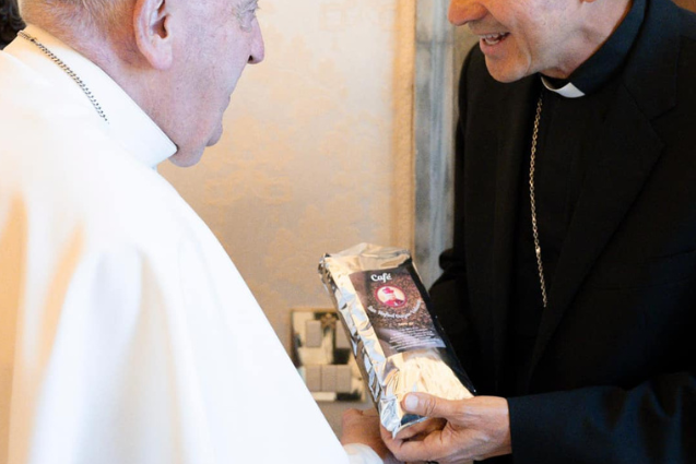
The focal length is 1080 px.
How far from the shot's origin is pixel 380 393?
178 centimetres

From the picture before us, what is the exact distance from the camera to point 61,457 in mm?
1289

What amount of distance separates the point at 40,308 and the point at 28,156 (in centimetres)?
21

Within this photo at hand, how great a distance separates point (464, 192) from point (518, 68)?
1.26 feet

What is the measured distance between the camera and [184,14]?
154 centimetres

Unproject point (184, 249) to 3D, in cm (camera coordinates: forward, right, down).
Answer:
(141, -21, 2)

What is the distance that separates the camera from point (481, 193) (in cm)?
212

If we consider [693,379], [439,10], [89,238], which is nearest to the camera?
[89,238]

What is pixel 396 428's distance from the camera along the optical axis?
177 cm

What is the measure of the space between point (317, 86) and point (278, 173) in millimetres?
243

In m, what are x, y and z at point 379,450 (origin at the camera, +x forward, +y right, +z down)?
(1.89, 0.05, 0.38)

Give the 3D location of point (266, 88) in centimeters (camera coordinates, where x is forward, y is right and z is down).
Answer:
(270, -21, -36)

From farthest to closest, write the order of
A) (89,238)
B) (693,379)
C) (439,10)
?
(439,10) → (693,379) → (89,238)

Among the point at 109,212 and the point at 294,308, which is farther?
the point at 294,308

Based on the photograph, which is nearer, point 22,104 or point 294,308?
point 22,104

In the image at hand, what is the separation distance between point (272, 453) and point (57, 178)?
458mm

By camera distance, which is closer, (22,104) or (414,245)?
(22,104)

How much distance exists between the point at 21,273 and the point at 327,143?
149 centimetres

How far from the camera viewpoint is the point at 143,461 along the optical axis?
1.33 meters

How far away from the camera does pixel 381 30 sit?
8.82 feet

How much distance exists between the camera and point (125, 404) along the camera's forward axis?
1.34 metres

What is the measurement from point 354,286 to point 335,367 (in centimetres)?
96

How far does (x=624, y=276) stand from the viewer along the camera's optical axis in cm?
177
